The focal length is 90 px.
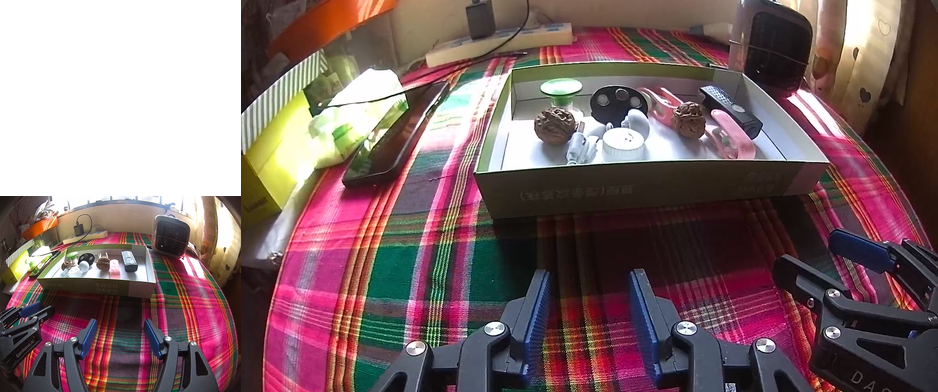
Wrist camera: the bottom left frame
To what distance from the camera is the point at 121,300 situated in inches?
5.83

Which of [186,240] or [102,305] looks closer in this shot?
[102,305]

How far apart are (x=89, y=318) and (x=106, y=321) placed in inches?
1.03

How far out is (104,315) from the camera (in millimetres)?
133

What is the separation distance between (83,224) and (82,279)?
532 millimetres

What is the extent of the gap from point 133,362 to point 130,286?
4.01 inches

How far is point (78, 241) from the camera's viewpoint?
38.0cm

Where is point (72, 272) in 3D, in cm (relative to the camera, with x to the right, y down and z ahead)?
(-9.8, -5.2, 16.9)

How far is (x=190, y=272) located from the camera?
205mm

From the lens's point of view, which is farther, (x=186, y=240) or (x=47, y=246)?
(x=47, y=246)

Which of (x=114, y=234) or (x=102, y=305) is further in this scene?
(x=114, y=234)

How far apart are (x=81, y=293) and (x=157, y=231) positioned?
0.256m

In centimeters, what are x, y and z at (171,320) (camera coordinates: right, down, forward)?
(7.9, 3.6, 12.3)

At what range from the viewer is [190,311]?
0.129 metres

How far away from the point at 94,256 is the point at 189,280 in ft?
0.804

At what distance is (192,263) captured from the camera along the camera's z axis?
24.1 centimetres

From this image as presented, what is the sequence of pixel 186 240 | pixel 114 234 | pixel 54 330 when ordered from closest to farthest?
pixel 54 330
pixel 186 240
pixel 114 234

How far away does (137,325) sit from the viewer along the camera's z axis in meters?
0.122

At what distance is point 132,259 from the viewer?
182mm

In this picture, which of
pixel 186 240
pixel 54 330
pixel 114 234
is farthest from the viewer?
pixel 114 234

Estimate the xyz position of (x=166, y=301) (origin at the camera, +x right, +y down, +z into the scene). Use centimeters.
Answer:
(7.9, 0.7, 14.5)

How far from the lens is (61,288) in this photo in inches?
6.16

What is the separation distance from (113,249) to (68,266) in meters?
0.127
